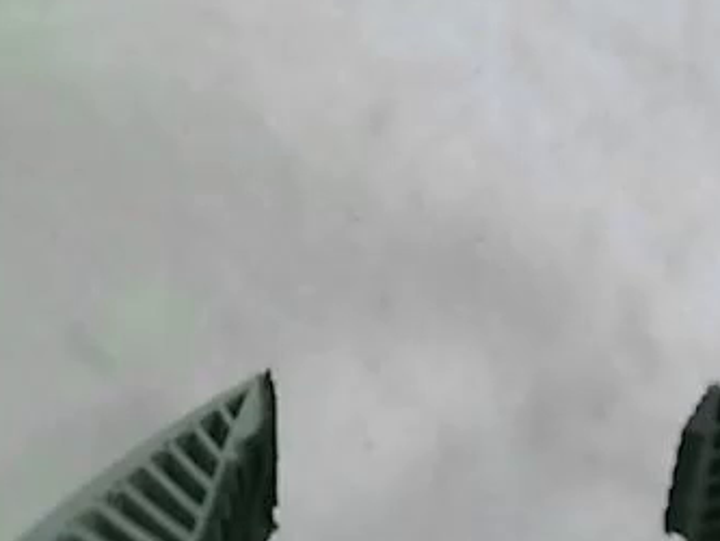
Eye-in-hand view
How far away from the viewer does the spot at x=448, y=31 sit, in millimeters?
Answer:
128 mm
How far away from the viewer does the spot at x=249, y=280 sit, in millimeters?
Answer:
134 mm
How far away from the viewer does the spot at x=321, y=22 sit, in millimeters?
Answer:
129 mm
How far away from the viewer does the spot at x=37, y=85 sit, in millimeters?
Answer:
133 mm
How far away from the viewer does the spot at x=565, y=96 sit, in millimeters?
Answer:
127 mm
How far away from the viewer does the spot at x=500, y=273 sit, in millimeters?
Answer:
131 mm
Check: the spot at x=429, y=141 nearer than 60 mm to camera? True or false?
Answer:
false
